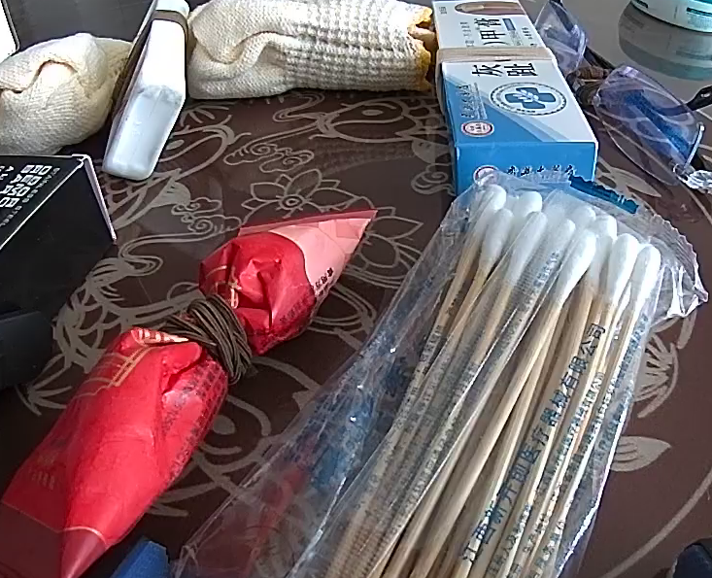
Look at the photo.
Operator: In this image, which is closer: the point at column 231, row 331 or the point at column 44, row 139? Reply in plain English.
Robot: Comparing the point at column 231, row 331 and the point at column 44, row 139, the smaller distance from the camera belongs to the point at column 231, row 331.
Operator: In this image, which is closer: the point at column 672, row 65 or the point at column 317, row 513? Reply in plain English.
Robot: Comparing the point at column 672, row 65 and the point at column 317, row 513, the smaller distance from the camera belongs to the point at column 317, row 513.
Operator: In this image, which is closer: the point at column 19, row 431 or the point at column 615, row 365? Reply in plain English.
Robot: Comparing the point at column 19, row 431 and the point at column 615, row 365, the smaller distance from the camera belongs to the point at column 615, row 365.
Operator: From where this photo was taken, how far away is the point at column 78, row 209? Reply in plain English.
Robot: By my estimate, the point at column 78, row 209 is 16.3 centimeters from the camera.
